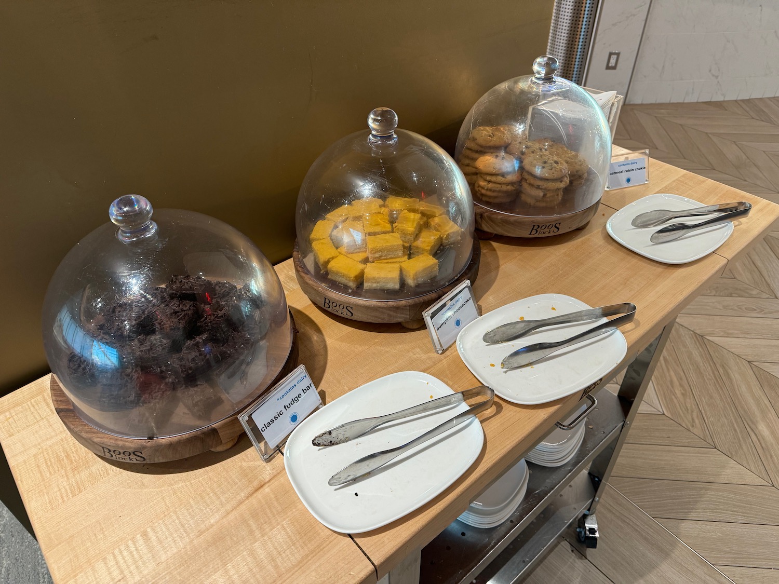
The image puts the glass cloche dome @ column 164, row 323 at a depth of 0.765m.
Along the camera's viewing axis, the white paper card @ column 280, row 411 is 0.816m out.
Of the white oval plate @ column 395, row 474 and the stack of cookie @ column 519, row 167, the shallower in depth is the white oval plate.
The depth at the label holder @ column 265, row 400 is 0.795m.
The distance between the lens and the metal tong @ column 397, row 451 is 0.786m.
From the viewpoint of this photo, the spot at pixel column 124, row 329 is 0.761m away.
In this photo, of the spot at pixel column 108, row 477 and the spot at pixel column 309, row 131, the more distant one is the spot at pixel column 309, row 131.
The 3D distance between the glass cloche dome @ column 164, row 323 and the white paper card @ column 280, row 411 comes to 0.157m.
